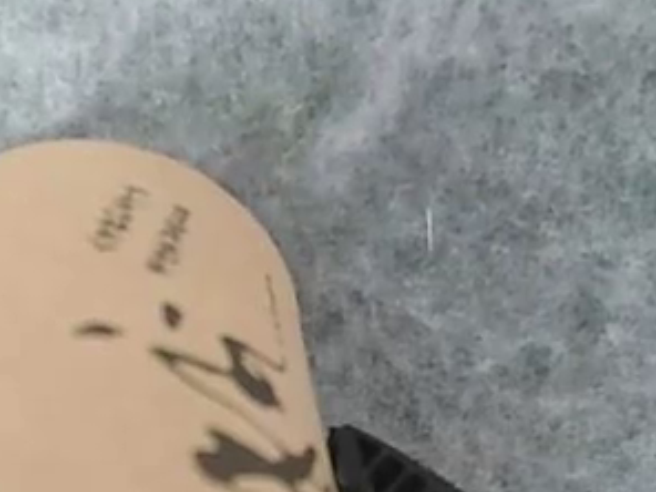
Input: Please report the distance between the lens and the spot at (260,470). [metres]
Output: It's 0.08 metres away.
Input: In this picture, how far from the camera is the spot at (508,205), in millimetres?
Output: Somewhere near 138 millimetres.
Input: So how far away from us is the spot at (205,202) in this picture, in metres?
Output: I'd say 0.13 metres.
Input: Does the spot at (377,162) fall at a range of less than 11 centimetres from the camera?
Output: no
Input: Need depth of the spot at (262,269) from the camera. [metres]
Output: The camera is 0.12 metres from the spot at (262,269).
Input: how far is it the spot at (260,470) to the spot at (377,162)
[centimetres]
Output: Straight line: 6 centimetres.
